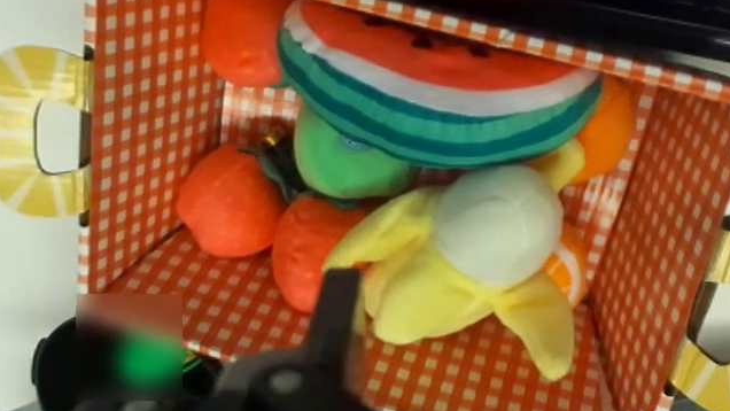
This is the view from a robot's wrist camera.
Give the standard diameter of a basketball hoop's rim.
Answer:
18 inches (about 46 cm)
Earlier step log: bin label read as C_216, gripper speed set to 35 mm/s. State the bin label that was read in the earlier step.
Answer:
C_216
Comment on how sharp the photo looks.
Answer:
The photo is somewhat soft and blurry, with little fine detail.
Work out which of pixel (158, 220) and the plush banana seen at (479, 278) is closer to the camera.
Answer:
The plush banana seen at (479, 278).
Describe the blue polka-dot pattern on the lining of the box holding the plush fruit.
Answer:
The lining has no blue polka dots; it is a red and white checked pattern.
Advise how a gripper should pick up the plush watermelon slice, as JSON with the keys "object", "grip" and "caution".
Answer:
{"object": "plush watermelon slice", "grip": "pinch the soft body gently and lift slowly", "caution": "avoid dragging the other plush fruit along with it"}
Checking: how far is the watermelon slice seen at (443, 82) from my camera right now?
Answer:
31.7 centimetres.
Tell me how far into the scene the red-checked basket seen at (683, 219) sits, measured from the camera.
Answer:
33.6 centimetres.
